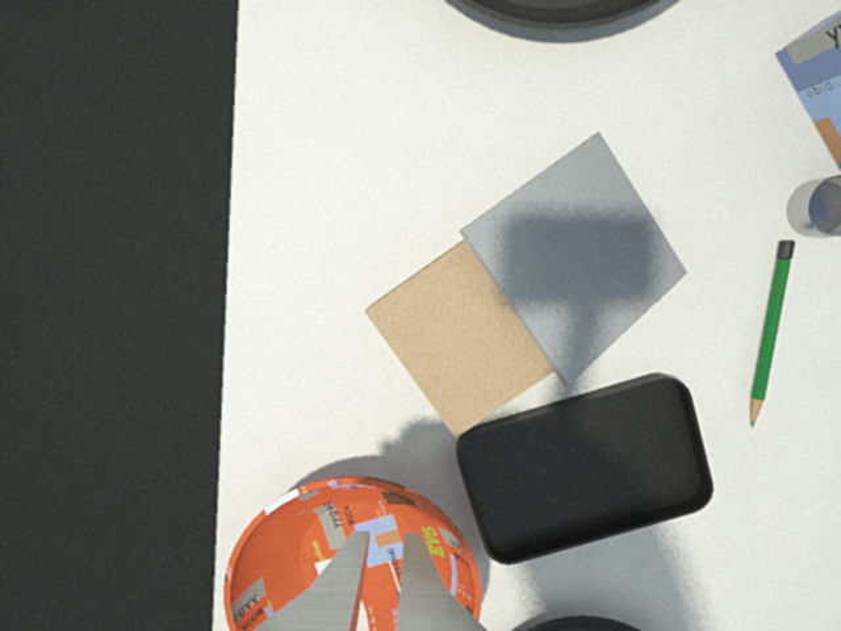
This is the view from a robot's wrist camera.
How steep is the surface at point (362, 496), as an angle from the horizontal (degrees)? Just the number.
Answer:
38
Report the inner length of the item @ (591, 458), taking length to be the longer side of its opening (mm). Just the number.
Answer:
129
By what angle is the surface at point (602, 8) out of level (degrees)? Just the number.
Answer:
33
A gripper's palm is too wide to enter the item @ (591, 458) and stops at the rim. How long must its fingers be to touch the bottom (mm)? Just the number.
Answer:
10
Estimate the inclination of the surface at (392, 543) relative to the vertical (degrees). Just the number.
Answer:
90
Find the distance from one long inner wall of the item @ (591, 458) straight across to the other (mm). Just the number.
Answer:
77
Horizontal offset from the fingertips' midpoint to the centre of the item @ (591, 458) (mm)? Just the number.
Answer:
108
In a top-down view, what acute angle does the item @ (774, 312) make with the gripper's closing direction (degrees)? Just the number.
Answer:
86
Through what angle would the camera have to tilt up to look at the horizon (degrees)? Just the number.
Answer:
82
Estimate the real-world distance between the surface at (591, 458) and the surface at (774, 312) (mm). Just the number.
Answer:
126
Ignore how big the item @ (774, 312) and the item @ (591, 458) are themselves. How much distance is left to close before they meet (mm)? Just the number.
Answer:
32
